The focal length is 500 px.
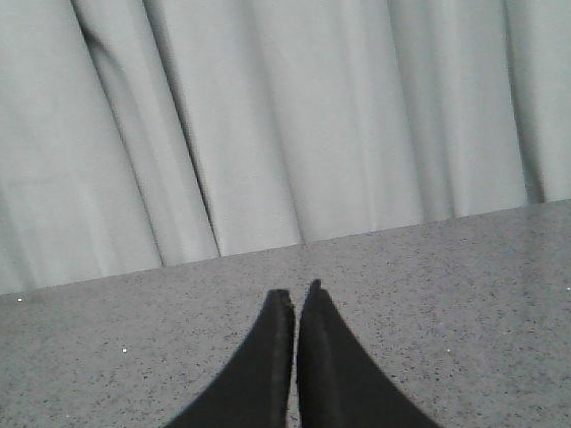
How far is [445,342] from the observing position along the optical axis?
0.408 metres

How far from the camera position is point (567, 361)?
36.5 cm

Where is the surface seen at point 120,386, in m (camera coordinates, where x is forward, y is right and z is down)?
(0.426, -0.135, 0.140)

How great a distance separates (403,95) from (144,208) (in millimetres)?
344

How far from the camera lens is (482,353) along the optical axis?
0.389 meters

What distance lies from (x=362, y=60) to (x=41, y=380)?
0.446 meters

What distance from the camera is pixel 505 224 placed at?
23.29 inches

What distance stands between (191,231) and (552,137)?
0.456 m

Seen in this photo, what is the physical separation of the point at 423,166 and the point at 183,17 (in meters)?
0.335

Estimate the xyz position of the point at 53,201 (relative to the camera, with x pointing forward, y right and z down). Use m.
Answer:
(0.614, -0.279, -0.015)

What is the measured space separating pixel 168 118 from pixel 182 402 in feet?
1.048

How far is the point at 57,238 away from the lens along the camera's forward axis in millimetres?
629

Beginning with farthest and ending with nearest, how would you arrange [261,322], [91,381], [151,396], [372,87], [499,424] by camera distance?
[372,87], [91,381], [151,396], [499,424], [261,322]

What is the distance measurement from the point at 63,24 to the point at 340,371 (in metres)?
0.581

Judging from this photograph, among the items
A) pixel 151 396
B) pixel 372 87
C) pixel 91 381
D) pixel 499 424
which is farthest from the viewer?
pixel 372 87

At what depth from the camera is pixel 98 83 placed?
578 mm

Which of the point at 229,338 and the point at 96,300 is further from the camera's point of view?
the point at 96,300

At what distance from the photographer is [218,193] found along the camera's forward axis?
0.609 m

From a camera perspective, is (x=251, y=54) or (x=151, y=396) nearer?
(x=151, y=396)

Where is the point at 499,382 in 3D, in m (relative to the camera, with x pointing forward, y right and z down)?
(0.357, 0.149, 0.117)

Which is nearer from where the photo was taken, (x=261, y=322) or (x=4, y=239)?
(x=261, y=322)

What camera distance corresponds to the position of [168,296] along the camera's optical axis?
0.560 m

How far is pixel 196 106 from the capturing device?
577 mm
